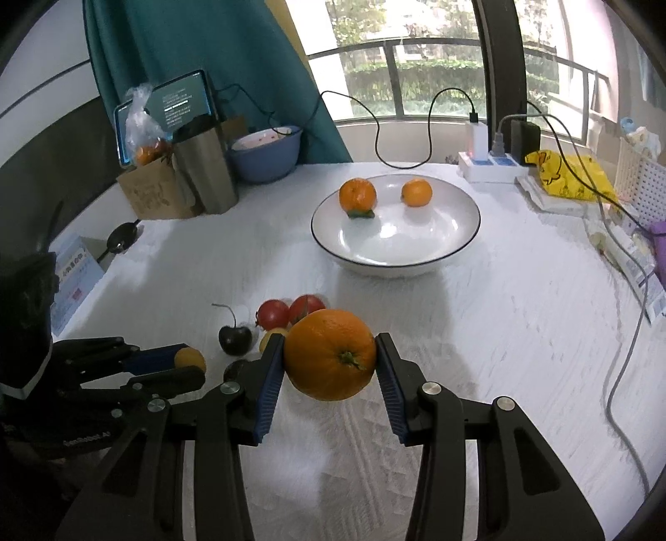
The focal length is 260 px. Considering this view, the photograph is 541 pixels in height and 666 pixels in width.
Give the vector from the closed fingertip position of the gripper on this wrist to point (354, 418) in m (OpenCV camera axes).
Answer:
(0.015, 0.057, 0.015)

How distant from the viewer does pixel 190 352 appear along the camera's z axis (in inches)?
6.29

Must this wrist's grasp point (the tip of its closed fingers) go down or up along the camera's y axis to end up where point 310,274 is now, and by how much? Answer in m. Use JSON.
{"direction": "up", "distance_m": 0.034}

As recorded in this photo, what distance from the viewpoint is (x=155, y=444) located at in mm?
45

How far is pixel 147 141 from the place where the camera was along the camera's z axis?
36.2 centimetres

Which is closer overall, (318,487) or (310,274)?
(318,487)

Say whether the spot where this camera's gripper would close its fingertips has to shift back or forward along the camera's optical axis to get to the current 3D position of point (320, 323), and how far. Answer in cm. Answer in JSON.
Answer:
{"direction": "back", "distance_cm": 2.3}

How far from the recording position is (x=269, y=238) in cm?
31.2

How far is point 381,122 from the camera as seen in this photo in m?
1.619

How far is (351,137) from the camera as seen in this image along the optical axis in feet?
5.831

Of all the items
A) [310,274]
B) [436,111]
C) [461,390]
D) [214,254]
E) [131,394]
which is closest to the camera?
[131,394]

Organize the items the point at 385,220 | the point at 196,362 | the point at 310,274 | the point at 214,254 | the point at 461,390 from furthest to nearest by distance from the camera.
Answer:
the point at 214,254, the point at 385,220, the point at 310,274, the point at 196,362, the point at 461,390

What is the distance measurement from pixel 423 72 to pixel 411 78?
0.112m

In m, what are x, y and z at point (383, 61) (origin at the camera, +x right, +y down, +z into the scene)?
(0.375, -1.469, 1.323)

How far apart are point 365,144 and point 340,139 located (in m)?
1.548

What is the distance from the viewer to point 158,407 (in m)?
0.061

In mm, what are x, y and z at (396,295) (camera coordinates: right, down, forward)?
(55, 20, 210)

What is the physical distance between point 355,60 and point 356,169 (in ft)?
5.438

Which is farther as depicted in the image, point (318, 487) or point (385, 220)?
point (385, 220)

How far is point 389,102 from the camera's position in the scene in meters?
1.547

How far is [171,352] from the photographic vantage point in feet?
0.517

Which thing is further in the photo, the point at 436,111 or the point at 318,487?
the point at 436,111

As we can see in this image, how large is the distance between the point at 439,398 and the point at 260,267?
23.8cm

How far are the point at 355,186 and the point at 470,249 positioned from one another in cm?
14.3

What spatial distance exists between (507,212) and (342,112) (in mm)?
1904

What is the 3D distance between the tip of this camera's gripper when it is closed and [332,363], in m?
0.033

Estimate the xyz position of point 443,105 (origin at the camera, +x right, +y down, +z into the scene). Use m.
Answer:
(0.821, -1.204, 1.437)
